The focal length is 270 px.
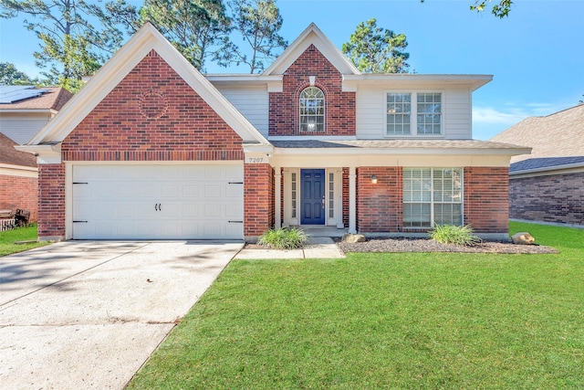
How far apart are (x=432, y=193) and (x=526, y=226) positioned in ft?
21.9

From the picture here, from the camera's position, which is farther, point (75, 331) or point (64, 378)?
point (75, 331)

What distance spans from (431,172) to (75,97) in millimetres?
10949

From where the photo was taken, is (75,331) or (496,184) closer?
(75,331)

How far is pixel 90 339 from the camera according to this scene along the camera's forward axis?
9.59 feet

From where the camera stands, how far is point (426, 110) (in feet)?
33.4

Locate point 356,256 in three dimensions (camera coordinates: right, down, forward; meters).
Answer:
(1.53, 1.45, 6.39)

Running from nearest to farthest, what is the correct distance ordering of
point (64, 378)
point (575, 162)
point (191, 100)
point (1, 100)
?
point (64, 378), point (191, 100), point (575, 162), point (1, 100)

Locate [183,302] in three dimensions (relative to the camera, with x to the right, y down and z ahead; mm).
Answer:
(-1538, 1532, 3832)

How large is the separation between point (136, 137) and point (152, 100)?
117 cm

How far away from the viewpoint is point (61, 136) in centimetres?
790

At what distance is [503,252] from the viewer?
6816 millimetres

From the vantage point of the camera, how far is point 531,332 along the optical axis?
3039 mm

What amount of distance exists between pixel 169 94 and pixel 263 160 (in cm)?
335

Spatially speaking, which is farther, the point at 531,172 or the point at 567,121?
the point at 567,121

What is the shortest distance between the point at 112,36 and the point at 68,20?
11.4 ft

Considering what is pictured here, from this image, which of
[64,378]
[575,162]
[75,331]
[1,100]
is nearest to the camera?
[64,378]

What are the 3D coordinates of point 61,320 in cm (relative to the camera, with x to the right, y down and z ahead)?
(-287, 156, 335)

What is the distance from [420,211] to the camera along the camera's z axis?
8.96 metres

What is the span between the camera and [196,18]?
2102cm

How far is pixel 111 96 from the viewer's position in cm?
782

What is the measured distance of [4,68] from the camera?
3114cm

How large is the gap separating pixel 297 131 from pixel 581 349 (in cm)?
887
